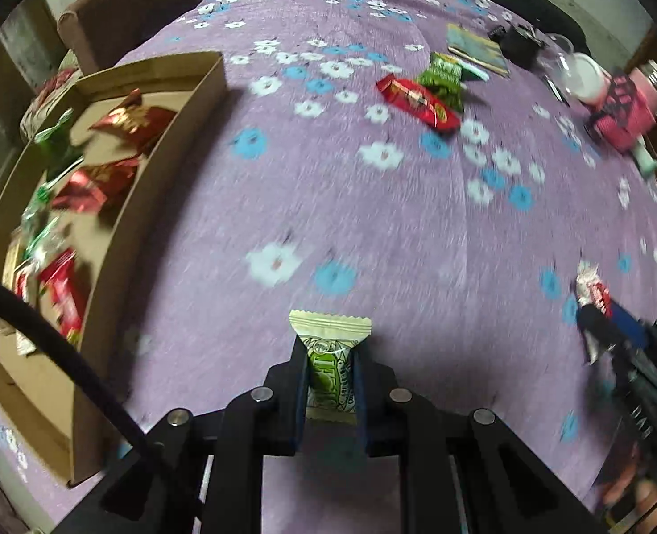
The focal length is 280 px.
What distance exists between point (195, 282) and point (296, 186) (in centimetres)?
7.8

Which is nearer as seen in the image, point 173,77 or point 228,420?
point 228,420

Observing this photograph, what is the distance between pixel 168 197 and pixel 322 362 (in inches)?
5.35

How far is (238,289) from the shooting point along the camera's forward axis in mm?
134

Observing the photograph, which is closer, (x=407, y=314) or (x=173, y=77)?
(x=407, y=314)

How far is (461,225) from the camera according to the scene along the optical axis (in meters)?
0.150

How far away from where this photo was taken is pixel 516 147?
0.572 feet

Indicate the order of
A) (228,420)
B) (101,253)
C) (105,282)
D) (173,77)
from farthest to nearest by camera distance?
(173,77)
(101,253)
(105,282)
(228,420)

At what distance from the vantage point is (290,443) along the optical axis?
64 millimetres

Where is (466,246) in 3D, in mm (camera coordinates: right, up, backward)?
(81, 12, -146)

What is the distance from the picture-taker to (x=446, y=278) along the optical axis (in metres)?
0.140

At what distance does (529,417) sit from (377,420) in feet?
0.412

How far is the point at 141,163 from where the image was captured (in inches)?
6.06

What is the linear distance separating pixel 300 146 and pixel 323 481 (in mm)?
192

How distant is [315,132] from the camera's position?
6.56 inches

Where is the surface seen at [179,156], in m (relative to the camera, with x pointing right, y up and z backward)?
(-0.097, 0.073, -0.151)

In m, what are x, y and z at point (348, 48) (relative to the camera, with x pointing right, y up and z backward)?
(0.019, 0.213, -0.205)

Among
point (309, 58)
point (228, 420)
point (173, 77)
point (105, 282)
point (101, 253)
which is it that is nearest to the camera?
point (228, 420)

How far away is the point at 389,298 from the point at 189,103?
0.550 feet

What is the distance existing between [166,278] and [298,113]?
0.140 m

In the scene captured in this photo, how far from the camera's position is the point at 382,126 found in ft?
0.558

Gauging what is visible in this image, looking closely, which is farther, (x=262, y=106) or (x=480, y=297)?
(x=262, y=106)

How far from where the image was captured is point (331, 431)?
0.114 m
